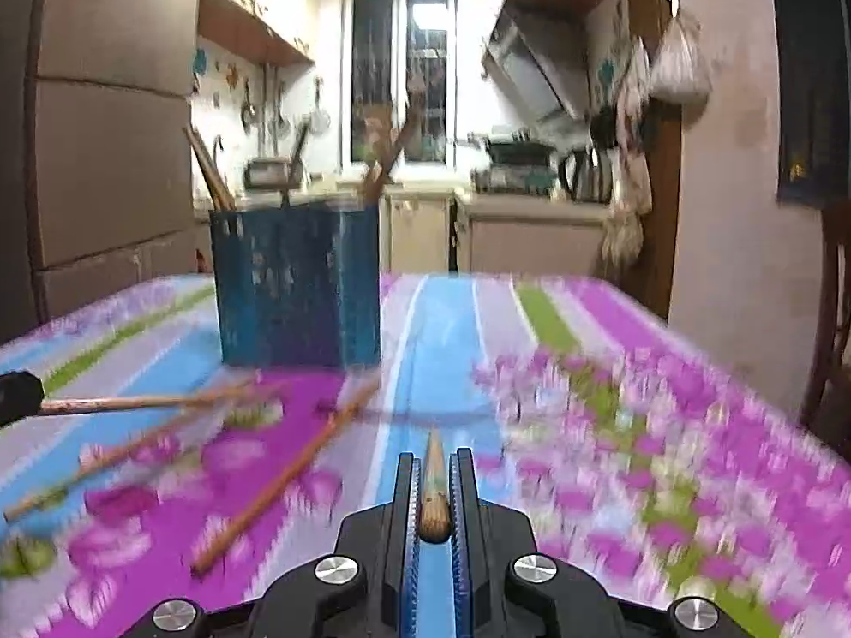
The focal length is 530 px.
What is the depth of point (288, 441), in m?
0.318
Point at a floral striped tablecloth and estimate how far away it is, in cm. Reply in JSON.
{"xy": [734, 515], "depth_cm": 22.8}
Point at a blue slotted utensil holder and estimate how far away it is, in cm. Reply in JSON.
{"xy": [298, 286], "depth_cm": 41.7}
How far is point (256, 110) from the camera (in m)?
3.094
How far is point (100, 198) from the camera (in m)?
0.881
